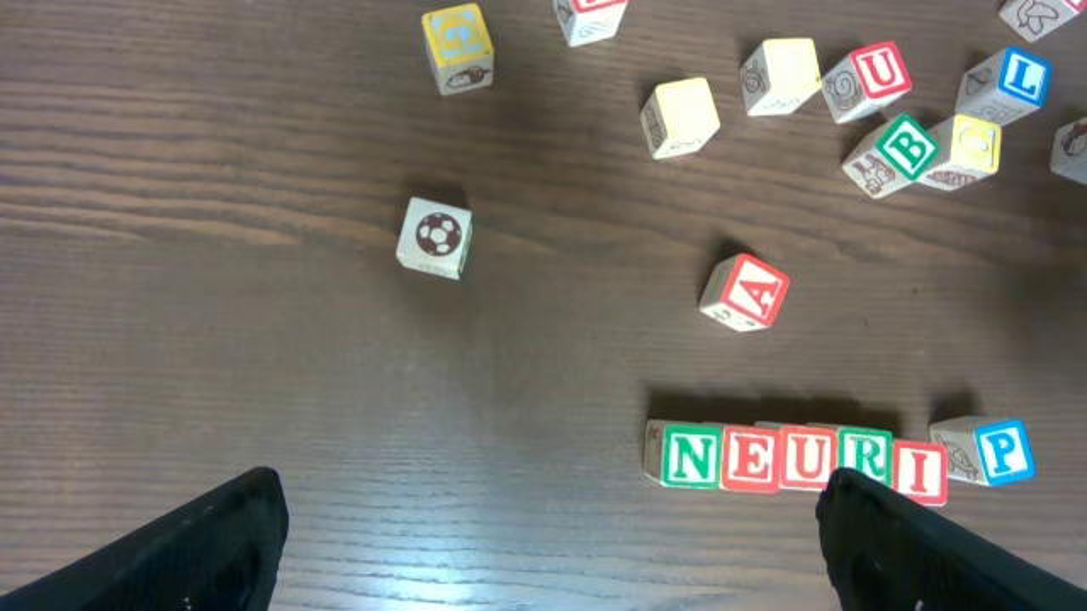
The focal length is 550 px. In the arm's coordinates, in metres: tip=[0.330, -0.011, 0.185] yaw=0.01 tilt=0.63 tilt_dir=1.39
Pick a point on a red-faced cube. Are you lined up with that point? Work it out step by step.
Red-faced cube: at (741, 302)
Spot straight below the gripper: (495, 431)
Error right in the picture ≈ 0.120 m
Error up in the picture ≈ 0.065 m
Picture right, in the arm's axes = (cos(yaw), sin(yaw)) = (cos(0.01), sin(0.01)) = (1.000, 0.010)
Picture up, in the arm's axes = (-sin(yaw), cos(yaw)) = (-0.010, 1.000)
Move = error right × picture right + error up × picture up = 0.120 × (1.000, 0.010) + 0.065 × (-0.010, 1.000) = (0.119, 0.066) m
New position = tip + move = (0.330, -0.011) + (0.119, 0.066) = (0.449, 0.055) m
Distance to move = √(0.119² + 0.066²) = 0.136 m
Lined up (within 0.02 m)? 0.136 ≥ 0.02, so no
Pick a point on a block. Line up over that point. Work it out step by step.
Block: at (454, 28)
Spot straight below the gripper: (495, 431)
Error right in the picture ≈ -0.027 m
Error up in the picture ≈ 0.201 m
Picture right, in the arm's axes = (cos(yaw), sin(yaw)) = (cos(0.01), sin(0.01)) = (1.000, 0.010)
Picture up, in the arm's axes = (-sin(yaw), cos(yaw)) = (-0.010, 1.000)
Move = error right × picture right + error up × picture up = -0.027 × (1.000, 0.010) + 0.201 × (-0.010, 1.000) = (-0.029, 0.201) m
New position = tip + move = (0.330, -0.011) + (-0.029, 0.201) = (0.301, 0.190) m
Distance to move = √((-0.029)² + 0.201²) = 0.203 m
Lined up before moving (within 0.02 m)? 0.203 ≥ 0.02, so no
